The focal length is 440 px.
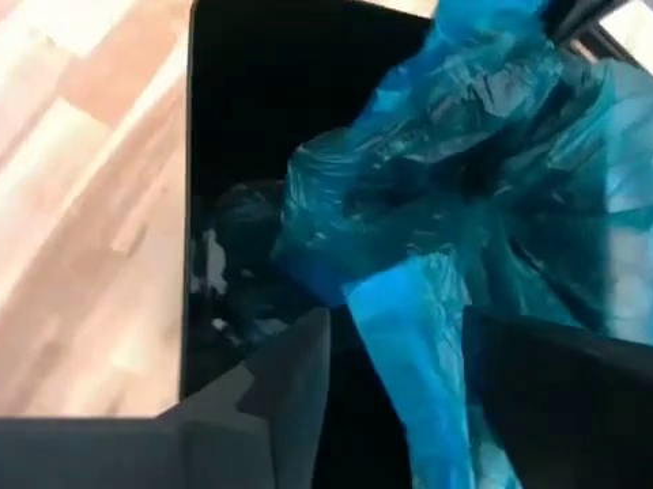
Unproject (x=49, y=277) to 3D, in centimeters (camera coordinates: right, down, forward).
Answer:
(-20.2, 2.5, 33.3)

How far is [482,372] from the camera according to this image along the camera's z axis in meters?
0.091

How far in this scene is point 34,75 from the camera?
1.122 feet

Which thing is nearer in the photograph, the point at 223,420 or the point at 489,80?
the point at 223,420

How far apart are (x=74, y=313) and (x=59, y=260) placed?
41mm

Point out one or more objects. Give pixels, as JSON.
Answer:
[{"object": "teal bag", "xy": [408, 355]}]

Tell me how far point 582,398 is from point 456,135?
6.70 inches

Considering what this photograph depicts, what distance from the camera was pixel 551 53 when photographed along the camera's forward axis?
0.203 m

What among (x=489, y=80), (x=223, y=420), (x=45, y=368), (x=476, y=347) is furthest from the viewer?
(x=45, y=368)

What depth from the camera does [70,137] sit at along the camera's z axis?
0.345 metres

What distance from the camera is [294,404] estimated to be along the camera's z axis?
75 millimetres

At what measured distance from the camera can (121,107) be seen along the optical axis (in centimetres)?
35.9

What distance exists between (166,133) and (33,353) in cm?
19.2

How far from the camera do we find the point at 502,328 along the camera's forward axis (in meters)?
0.086

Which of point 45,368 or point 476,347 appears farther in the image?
point 45,368

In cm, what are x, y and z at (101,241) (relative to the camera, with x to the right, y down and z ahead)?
(-17.1, -0.2, 34.5)

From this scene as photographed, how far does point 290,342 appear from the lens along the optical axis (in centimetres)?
8.4

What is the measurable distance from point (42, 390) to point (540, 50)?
384mm
